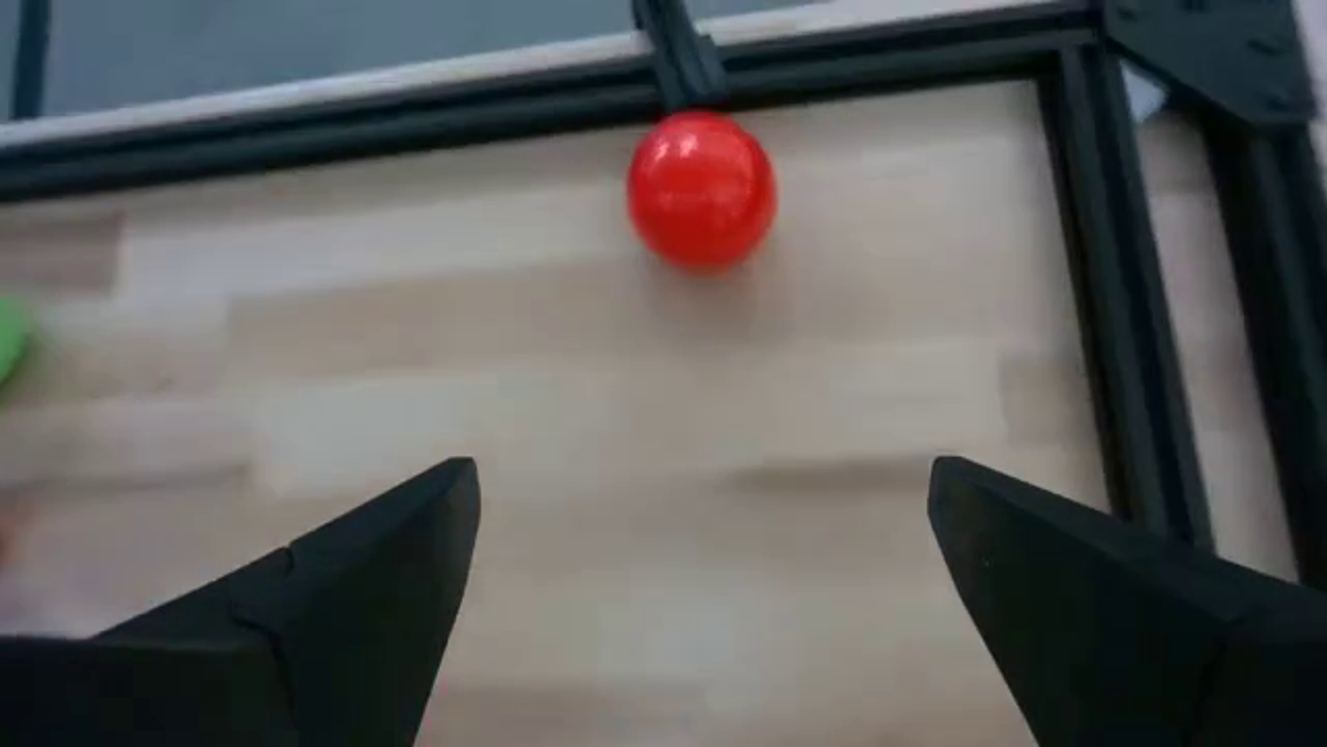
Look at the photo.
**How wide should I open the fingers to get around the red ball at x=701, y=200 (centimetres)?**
About 5.0 centimeters.

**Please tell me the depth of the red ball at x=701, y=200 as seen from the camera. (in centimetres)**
About 22.8 centimeters.

